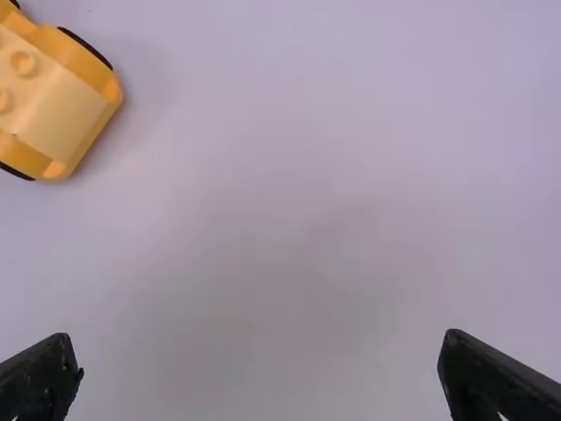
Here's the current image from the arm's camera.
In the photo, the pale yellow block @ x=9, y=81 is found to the left of the gripper.
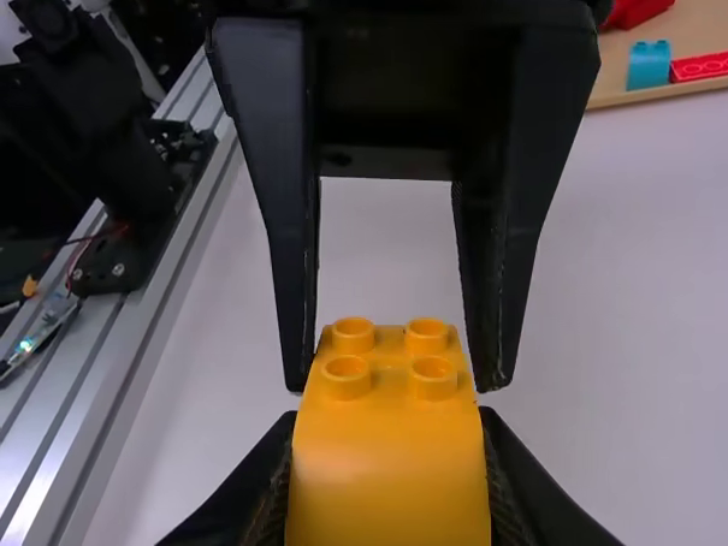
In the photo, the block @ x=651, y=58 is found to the right of the gripper.
